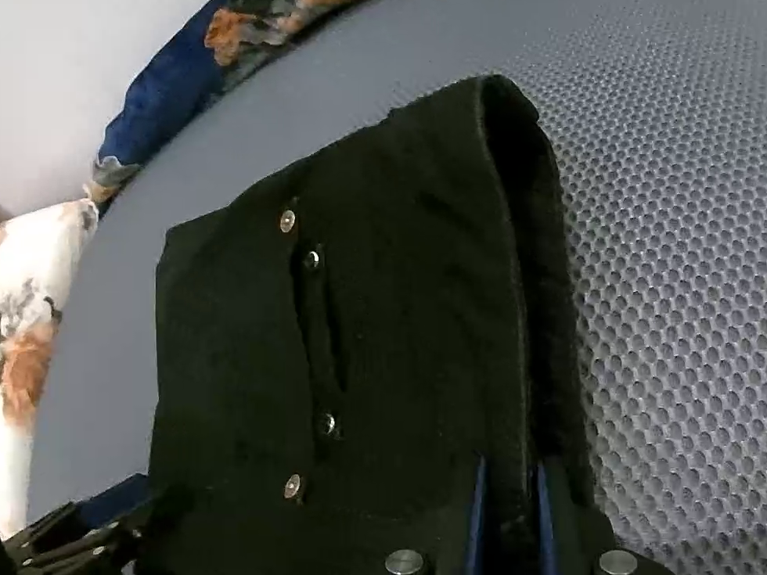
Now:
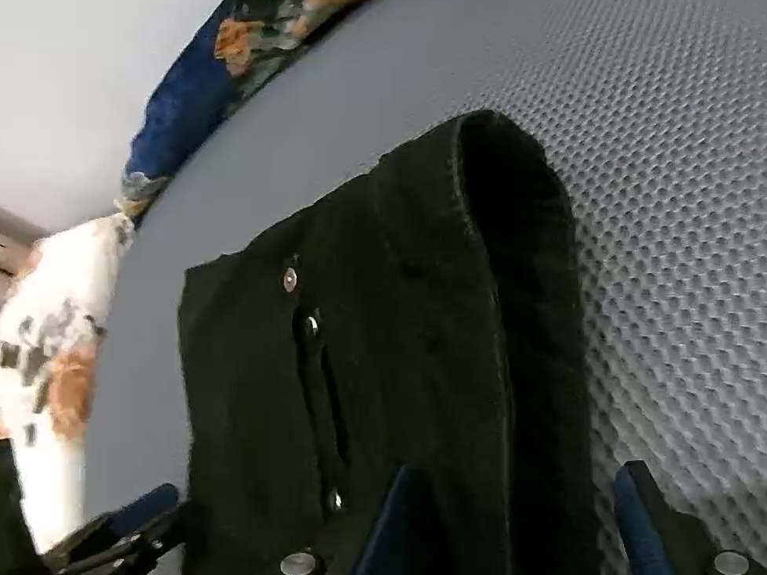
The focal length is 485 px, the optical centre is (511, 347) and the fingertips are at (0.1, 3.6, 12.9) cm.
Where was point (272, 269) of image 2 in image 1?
[267, 214]
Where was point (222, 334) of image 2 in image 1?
[206, 284]
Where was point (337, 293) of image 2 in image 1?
[345, 229]
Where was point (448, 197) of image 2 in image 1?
[472, 138]
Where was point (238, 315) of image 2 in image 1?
[224, 265]
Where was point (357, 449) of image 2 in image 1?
[361, 384]
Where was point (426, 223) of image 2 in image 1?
[448, 161]
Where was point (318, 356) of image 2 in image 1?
[318, 290]
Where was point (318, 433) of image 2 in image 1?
[314, 366]
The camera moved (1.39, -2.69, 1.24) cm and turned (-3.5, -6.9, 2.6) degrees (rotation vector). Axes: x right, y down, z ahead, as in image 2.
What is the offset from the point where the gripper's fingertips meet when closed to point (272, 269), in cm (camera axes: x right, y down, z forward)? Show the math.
In image 1: (267, 214)
Lens distortion: too large to triangulate
Depth: about 18.3 cm
Right of the camera: about -10.0 cm
Down from the camera: about -3.3 cm
From the fingertips = (right, down, depth) - fingertips = (-10.0, -3.3, 18.3) - (0.1, 3.6, 12.9) = (-10.1, -6.9, 5.4) cm
Between the fingers? no
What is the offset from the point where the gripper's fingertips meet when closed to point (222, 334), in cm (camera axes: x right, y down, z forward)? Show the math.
In image 1: (206, 284)
Lens distortion: too large to triangulate
Depth: about 20.8 cm
Right of the camera: about -14.2 cm
Down from the camera: about -0.6 cm
From the fingertips = (right, down, depth) - fingertips = (-14.2, -0.6, 20.8) - (0.1, 3.6, 12.9) = (-14.3, -4.2, 7.9) cm
Between the fingers? no
